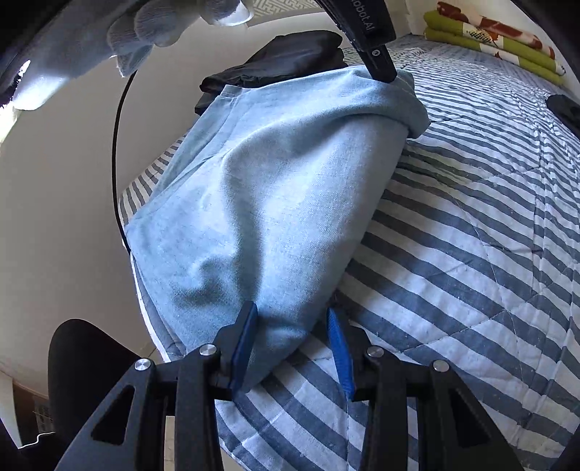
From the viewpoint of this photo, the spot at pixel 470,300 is 0.095 metres away.
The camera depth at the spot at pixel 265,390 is 0.117 metres.
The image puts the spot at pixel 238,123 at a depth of 0.216 metres.
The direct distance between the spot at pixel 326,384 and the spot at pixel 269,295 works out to 0.060 metres.
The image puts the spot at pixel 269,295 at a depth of 0.125 metres.
